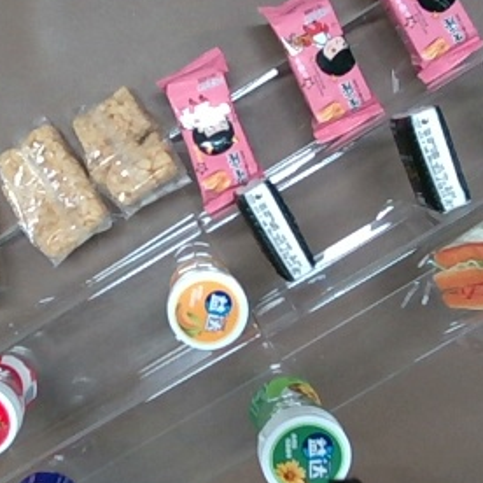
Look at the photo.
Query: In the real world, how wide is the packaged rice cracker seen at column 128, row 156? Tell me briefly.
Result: 7.0 cm or so.
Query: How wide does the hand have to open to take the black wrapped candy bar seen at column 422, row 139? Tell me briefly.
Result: It's about 3.6 cm across.
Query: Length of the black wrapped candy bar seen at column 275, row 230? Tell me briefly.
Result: Approximately 7.5 cm.
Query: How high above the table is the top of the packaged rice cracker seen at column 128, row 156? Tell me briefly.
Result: Its top is 6.2 cm up.
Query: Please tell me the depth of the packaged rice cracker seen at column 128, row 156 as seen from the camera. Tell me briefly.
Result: About 56.6 cm from the camera.
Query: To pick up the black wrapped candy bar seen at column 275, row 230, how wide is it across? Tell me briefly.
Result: Maybe 3.1 cm.
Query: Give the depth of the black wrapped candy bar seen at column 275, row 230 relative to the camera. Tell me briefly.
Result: It's 47.6 cm away.
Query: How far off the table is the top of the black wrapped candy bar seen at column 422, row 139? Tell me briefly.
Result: It reaches 14.7 cm.
